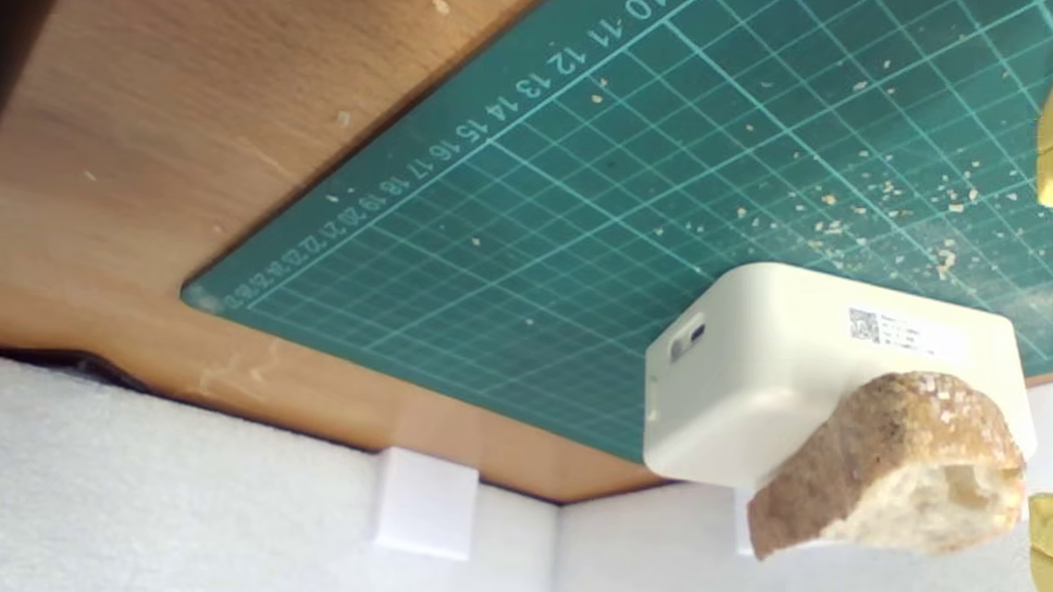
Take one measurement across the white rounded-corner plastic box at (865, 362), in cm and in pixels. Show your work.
True span ≈ 16.3 cm
Endpoints: (645, 390), (1016, 344)
Span in pixels = sqrt((1016 - 645)^2 + (390 - 344)^2) = 374 px
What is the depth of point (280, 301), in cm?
37.0
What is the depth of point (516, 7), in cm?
21.8
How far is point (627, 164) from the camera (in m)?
0.272
